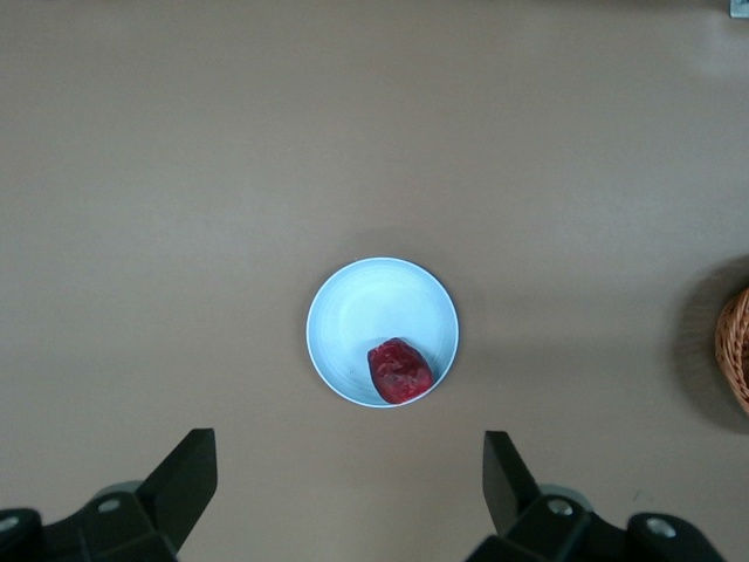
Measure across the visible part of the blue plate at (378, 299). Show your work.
True size ~ 19.9 cm
Opposite edges: (307, 332), (458, 332)
Apparent size = 458 - 307 = 151 px
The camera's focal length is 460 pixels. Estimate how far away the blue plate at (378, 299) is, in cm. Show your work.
Depth = focal length * true size / apparent size = 460 * 19.9 / 151 = 60.6 cm
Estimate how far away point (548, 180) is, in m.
0.604
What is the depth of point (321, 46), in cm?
59.5
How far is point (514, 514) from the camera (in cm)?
11.6
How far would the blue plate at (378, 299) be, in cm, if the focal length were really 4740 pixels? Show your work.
Depth = focal length * true size / apparent size = 4740 * 19.9 / 151 = 624.7 cm
